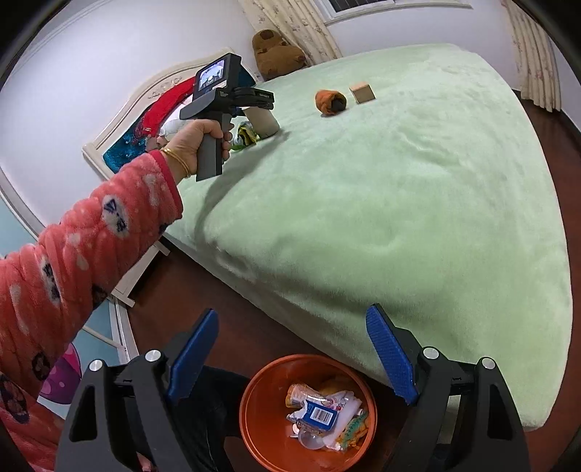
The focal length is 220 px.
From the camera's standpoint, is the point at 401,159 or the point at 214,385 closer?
the point at 401,159

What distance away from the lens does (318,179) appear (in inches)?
8.10

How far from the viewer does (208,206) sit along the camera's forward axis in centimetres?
31.3

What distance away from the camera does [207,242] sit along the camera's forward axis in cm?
28.9

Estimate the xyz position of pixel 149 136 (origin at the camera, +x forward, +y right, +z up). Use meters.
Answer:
(1.055, -0.902, 0.730)

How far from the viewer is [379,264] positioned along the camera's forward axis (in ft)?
0.45

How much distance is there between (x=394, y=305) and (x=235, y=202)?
21.6 cm

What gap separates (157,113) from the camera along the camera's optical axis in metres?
0.97

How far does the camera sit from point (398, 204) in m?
0.15

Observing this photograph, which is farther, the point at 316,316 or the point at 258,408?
the point at 258,408

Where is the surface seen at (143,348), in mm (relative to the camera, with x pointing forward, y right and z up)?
(1016, -874, -567)

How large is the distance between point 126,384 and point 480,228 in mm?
208

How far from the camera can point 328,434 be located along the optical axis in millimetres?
323

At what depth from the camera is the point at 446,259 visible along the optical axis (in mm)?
115

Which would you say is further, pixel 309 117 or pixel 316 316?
pixel 309 117

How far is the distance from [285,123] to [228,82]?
7.83 inches

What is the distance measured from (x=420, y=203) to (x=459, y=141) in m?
0.11
